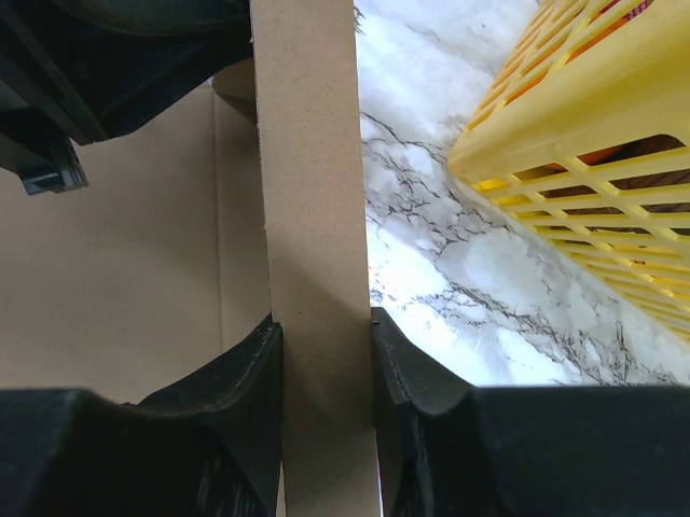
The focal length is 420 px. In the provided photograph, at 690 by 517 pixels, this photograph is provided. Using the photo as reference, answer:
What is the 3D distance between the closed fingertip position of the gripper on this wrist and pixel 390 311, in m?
0.116

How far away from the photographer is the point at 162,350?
9.36 inches

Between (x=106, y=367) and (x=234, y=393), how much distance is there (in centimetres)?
19.8

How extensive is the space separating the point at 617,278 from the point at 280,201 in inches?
8.61

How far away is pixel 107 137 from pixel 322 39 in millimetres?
78

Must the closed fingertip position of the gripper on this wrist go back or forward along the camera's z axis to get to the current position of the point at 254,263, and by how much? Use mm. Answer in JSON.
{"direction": "forward", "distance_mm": 95}

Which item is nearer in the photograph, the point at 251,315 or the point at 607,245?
the point at 607,245

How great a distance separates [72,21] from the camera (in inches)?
3.78

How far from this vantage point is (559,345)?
282mm

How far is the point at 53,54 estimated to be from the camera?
0.091m

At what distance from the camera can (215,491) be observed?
0.062m

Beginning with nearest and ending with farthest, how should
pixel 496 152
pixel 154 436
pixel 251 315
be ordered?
pixel 154 436 → pixel 496 152 → pixel 251 315

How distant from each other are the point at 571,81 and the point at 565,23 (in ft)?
0.215

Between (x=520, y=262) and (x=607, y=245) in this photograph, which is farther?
(x=520, y=262)

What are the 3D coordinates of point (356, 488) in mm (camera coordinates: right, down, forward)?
(3, 70, 129)

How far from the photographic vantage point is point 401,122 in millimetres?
255

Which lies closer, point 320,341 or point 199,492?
point 199,492

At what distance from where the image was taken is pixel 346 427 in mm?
126

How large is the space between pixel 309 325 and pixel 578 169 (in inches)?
4.25

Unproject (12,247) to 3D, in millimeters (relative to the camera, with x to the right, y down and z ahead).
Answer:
(-177, -7, 221)

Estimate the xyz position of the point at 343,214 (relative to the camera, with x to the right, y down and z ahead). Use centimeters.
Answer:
(-0.1, -1.3, 12.0)

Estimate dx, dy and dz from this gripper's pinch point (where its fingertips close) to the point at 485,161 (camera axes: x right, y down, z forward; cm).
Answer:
(7.0, -6.6, 4.8)

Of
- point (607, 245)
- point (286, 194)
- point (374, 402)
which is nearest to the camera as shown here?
point (374, 402)

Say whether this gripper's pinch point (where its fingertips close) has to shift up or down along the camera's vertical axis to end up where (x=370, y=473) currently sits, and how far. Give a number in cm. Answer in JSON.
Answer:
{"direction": "down", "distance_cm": 4.6}

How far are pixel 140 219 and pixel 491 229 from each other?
20.8cm

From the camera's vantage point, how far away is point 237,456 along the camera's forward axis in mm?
66

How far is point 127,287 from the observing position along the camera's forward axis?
0.763ft
